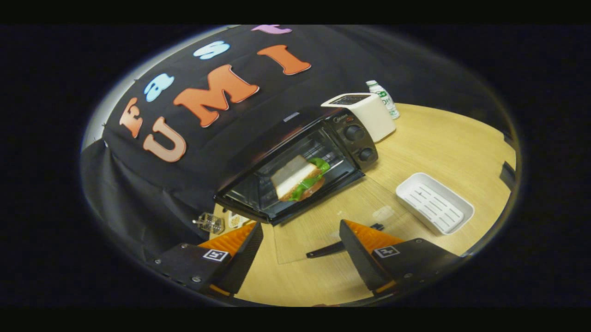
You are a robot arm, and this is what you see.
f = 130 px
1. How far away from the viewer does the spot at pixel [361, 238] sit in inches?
3.1
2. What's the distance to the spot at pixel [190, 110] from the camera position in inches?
19.8
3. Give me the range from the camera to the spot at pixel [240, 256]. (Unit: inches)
3.1
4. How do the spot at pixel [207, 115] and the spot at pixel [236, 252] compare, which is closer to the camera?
spot at pixel [236, 252]
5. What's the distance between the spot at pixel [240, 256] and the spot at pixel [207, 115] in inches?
26.6
